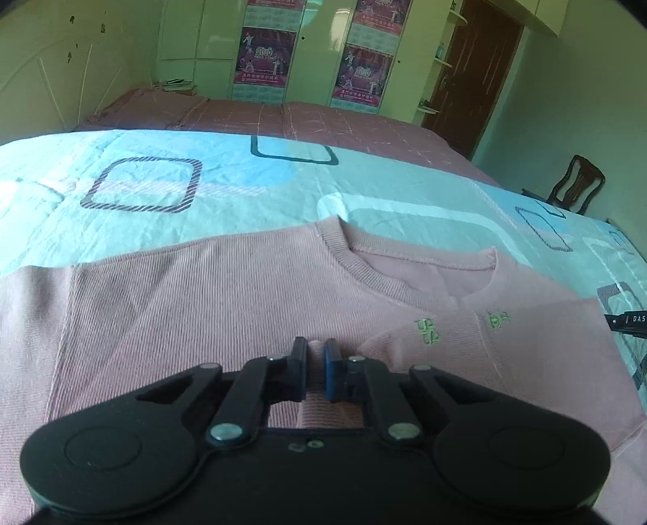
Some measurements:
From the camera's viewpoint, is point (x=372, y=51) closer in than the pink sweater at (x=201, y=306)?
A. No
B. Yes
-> A.
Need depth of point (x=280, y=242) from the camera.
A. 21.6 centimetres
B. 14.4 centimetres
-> A.
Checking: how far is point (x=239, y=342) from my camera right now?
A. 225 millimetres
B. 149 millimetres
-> B.
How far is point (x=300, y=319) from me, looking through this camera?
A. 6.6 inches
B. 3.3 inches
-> A.
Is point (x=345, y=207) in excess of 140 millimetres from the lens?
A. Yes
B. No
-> A.
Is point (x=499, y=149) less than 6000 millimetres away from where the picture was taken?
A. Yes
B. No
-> A.
